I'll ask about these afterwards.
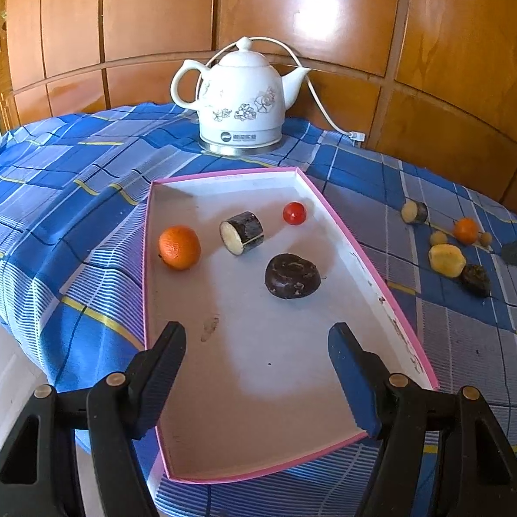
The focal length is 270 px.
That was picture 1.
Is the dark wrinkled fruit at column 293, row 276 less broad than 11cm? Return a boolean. True
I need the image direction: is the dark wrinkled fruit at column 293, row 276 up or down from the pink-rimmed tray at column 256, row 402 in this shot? Up
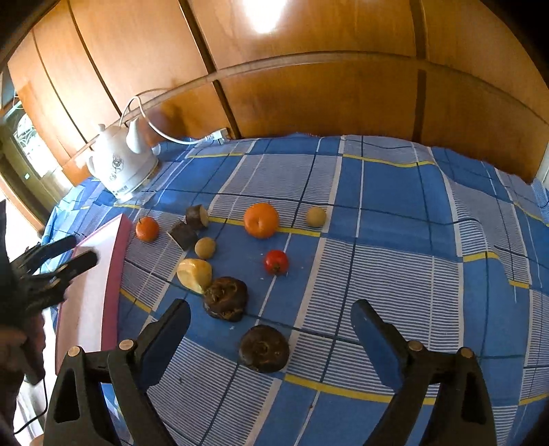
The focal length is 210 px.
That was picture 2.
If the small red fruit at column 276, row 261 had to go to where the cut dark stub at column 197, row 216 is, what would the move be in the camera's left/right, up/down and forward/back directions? 10.3cm to the left; 5.2cm up; 5.7cm forward
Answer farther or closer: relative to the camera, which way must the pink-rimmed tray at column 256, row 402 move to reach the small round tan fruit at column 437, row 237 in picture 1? Farther
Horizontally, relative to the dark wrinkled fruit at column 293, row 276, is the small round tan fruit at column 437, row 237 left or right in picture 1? Right
